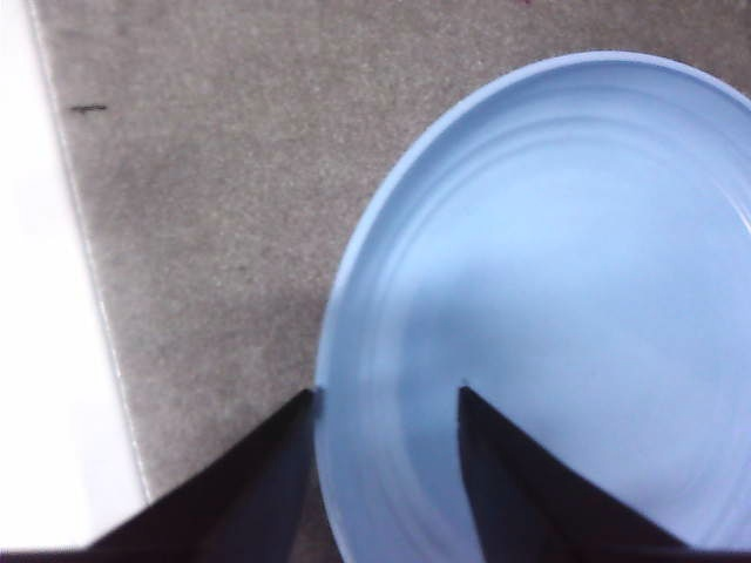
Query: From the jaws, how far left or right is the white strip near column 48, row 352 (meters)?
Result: left 0.086
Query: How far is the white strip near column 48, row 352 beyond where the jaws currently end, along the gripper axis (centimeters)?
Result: 1.4
